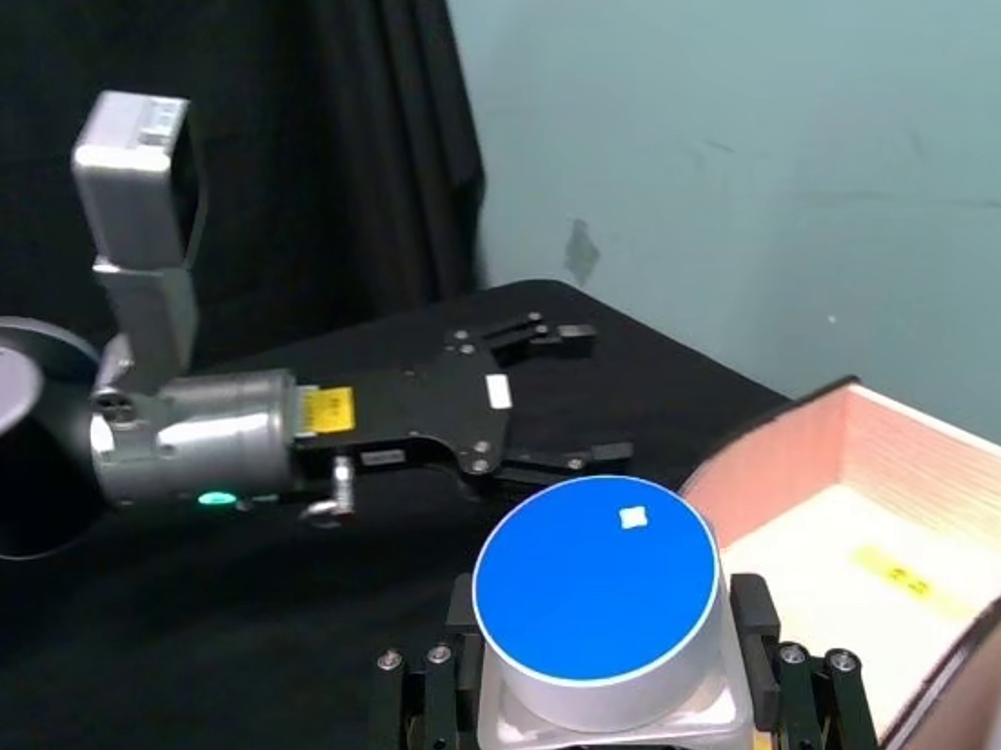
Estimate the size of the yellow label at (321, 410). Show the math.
Real size ≈ 2.1 cm
Endpoints: (305, 411), (352, 409)
Apparent size = √((352 − 305)² + (411 − 409)²) = 47 px
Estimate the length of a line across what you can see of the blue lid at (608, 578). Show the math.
Real size ≈ 4.6 cm
Endpoints: (475, 578), (716, 578)
Apparent size = 716 − 475 = 241 px
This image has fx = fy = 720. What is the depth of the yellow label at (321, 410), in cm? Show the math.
Depth = focal length × real size / apparent size = 720 × 2.1 / 47 = 32.2 cm
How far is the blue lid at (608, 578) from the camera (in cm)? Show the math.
Depth = focal length × real size / apparent size = 720 × 4.6 / 241 = 13.7 cm
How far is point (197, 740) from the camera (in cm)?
34.1
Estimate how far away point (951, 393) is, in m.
0.452
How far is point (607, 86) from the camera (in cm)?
65.2
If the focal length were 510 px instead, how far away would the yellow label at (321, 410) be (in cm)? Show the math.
Depth = focal length × real size / apparent size = 510 × 2.1 / 47 = 22.8 cm
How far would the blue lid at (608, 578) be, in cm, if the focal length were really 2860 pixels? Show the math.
Depth = focal length × real size / apparent size = 2860 × 4.6 / 241 = 54.6 cm
